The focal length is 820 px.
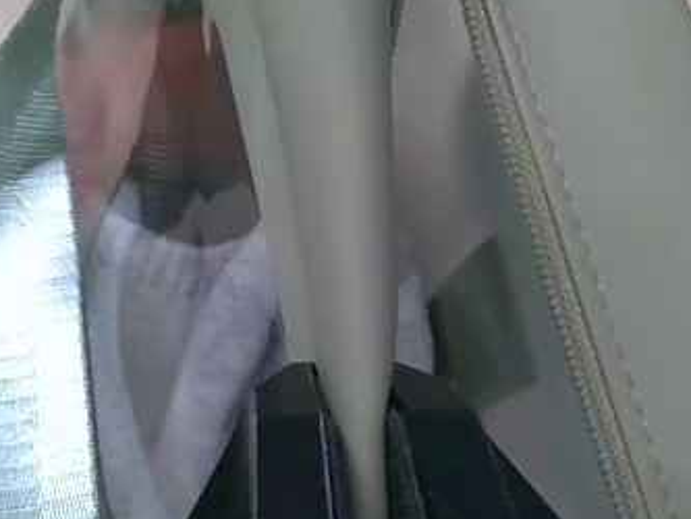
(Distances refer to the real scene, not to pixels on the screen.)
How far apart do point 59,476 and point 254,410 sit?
6.0 centimetres

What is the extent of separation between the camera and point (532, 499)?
2.66 inches

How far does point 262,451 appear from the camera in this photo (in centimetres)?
7.0

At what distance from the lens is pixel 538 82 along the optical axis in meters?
0.096

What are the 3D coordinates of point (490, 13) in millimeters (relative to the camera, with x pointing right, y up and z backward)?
(16, 28, -99)

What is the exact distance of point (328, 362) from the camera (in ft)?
0.258

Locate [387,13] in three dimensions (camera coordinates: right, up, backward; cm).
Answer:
(0.4, 2.6, -9.2)

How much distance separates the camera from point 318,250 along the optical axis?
8.2 centimetres

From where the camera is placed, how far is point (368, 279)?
8.0cm

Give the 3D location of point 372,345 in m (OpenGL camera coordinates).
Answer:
(0.002, -0.008, -0.078)

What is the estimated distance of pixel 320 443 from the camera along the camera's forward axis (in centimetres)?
7.1

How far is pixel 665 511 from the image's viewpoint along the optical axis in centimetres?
7.6

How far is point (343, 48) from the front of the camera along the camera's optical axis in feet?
0.286

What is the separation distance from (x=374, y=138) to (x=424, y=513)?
0.125 ft
